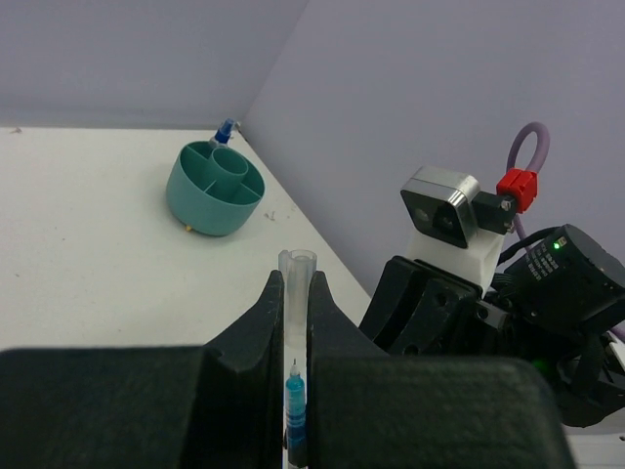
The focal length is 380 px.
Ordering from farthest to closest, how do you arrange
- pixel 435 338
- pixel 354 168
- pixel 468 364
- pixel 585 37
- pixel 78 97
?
pixel 354 168 > pixel 78 97 > pixel 585 37 > pixel 435 338 > pixel 468 364

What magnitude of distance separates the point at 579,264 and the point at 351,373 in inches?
10.09

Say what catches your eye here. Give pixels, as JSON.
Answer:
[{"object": "clear cap", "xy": [297, 272]}]

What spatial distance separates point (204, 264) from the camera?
0.600 metres

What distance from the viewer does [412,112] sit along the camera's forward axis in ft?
2.348

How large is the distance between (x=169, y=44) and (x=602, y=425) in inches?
30.91

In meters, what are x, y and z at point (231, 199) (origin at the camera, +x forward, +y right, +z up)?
(0.638, -0.145, 0.063)

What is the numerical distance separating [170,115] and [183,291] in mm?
431

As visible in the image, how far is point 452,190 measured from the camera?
0.207 m

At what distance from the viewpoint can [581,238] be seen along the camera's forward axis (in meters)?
0.252

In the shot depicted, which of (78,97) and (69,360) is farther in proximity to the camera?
(78,97)

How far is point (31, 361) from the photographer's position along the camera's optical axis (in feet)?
0.114

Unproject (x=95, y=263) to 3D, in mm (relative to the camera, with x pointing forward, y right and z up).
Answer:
(499, -295, -34)

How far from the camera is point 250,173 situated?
2.186 feet

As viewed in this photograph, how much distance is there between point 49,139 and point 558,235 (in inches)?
27.00

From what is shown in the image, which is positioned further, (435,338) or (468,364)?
(435,338)

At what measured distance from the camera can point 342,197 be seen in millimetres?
837

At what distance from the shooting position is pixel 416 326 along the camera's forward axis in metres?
0.210
